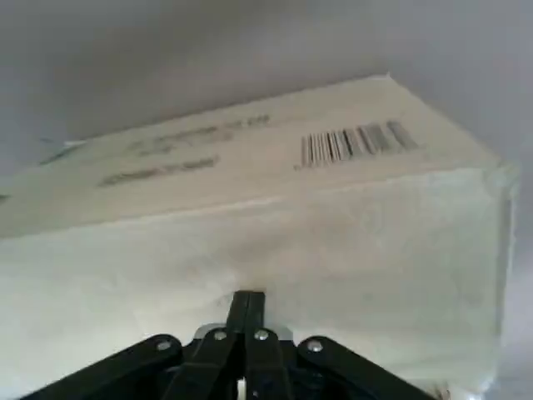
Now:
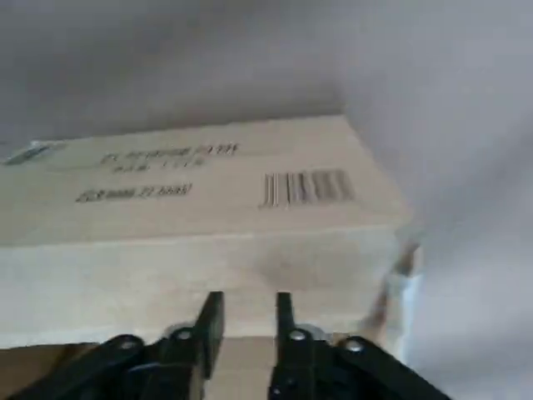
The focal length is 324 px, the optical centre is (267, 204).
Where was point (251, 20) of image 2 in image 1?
out of view
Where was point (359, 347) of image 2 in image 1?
on the gripper
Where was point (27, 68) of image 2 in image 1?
[50, 51]
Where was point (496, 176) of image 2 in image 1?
out of view
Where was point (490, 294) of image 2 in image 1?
out of view
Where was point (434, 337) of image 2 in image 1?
[501, 347]
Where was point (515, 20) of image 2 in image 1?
out of view
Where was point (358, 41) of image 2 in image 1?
out of view
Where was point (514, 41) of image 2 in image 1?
out of view
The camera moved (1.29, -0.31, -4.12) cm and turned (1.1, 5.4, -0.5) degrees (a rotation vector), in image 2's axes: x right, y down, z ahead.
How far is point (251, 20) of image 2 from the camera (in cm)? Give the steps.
Same point in image 1: out of view, so can't triangulate
Estimated depth ≈ 30.1 cm
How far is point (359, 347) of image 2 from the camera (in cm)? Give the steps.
Same point in image 1: it moves with the camera, so can't triangulate
Estimated depth ≈ 10.0 cm
